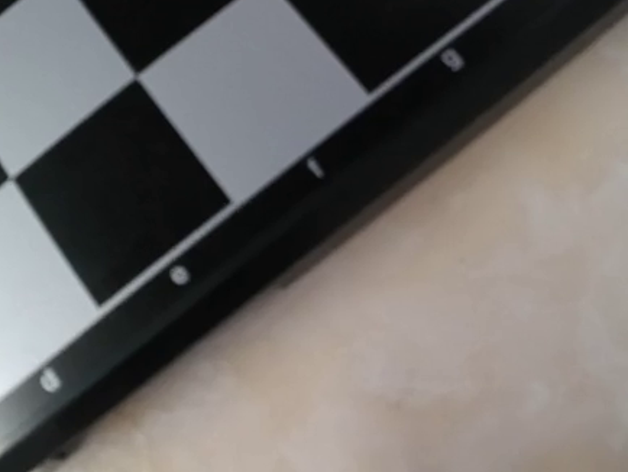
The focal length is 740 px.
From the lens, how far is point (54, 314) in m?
0.132

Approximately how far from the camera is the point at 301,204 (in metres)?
0.131

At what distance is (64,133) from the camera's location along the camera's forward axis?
13.7cm

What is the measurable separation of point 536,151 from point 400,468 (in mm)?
68

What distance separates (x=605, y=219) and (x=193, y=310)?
8.2 centimetres

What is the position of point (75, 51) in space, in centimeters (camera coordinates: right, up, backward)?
(-4.7, 3.6, -13.9)

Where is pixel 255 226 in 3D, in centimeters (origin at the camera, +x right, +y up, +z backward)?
(-1.0, 0.2, -13.1)

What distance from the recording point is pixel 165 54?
13.8 centimetres

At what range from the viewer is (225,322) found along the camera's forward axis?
0.131m

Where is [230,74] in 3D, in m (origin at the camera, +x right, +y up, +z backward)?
(-0.016, 0.030, -0.136)

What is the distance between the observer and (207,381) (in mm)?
145

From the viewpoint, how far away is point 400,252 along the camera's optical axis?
145 mm

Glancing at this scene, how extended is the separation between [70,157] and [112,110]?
0.012 metres

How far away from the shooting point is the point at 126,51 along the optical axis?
0.138 metres

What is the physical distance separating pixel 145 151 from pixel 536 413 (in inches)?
3.53

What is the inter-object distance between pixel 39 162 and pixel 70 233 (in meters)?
0.016

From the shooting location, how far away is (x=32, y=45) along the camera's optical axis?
5.54 inches
